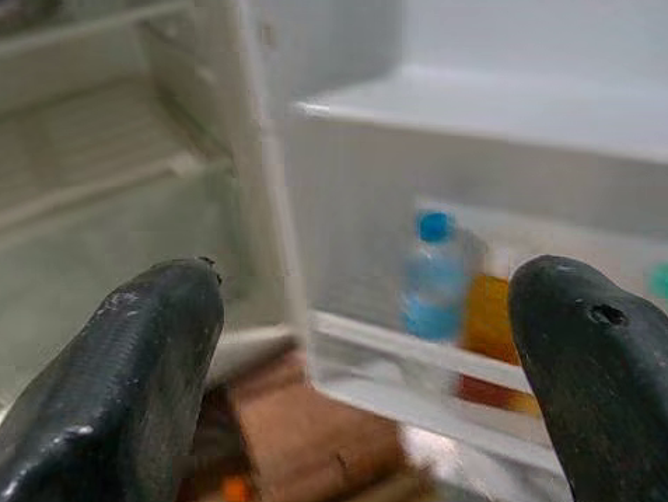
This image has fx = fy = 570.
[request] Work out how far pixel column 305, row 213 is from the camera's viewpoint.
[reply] 50.5 cm
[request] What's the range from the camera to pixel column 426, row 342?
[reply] 49.8 cm
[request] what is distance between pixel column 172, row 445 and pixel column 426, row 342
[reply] 43.6 cm
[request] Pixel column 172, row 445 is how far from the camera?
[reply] 7.7 cm
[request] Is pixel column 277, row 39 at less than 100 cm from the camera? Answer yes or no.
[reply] yes
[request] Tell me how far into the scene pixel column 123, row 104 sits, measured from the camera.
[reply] 73.5 cm
